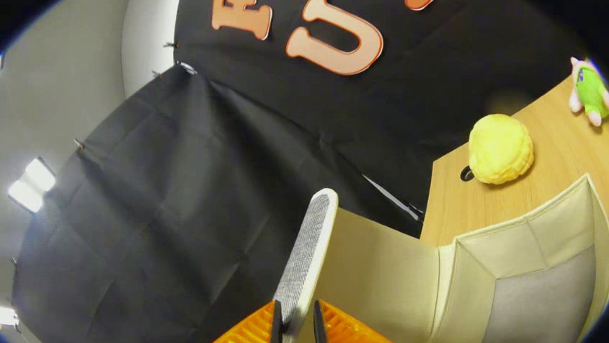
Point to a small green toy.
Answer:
(591, 93)

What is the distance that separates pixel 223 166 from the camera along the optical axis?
89.1 cm

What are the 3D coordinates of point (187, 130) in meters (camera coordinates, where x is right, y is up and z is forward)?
(-0.532, 0.236, 0.989)

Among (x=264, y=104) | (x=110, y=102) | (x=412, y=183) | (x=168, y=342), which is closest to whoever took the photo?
(x=168, y=342)

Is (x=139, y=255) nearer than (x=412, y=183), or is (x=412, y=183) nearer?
(x=139, y=255)

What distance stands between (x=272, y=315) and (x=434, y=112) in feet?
2.714

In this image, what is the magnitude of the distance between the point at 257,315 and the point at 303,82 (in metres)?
0.964

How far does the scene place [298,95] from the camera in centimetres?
98.2

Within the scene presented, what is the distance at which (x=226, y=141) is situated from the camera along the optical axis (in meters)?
0.954

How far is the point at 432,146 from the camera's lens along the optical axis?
80.4 cm

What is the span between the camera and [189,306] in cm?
58.5

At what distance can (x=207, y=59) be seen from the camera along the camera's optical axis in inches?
42.03

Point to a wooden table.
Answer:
(554, 143)

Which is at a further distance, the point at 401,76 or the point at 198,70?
the point at 198,70

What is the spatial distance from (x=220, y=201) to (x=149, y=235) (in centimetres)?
31.1

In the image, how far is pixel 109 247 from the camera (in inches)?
23.78

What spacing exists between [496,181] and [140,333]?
113.0 centimetres

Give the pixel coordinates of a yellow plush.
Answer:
(501, 148)

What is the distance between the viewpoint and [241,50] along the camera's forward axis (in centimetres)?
92.8

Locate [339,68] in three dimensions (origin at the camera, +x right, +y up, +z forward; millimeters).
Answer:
(130, 438, 785)
